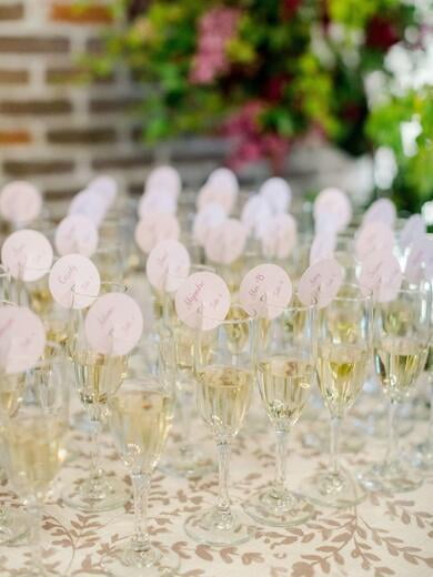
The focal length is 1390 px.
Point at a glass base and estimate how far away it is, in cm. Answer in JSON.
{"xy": [278, 508], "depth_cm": 121.3}
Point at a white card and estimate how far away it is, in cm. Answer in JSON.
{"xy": [113, 324], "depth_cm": 113.8}
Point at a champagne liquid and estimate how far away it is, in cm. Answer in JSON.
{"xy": [140, 427], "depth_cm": 110.4}
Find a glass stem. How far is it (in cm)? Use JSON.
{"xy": [141, 510], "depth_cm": 113.9}
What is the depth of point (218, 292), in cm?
118.5
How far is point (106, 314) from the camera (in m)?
1.136
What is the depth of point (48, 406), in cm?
107.4
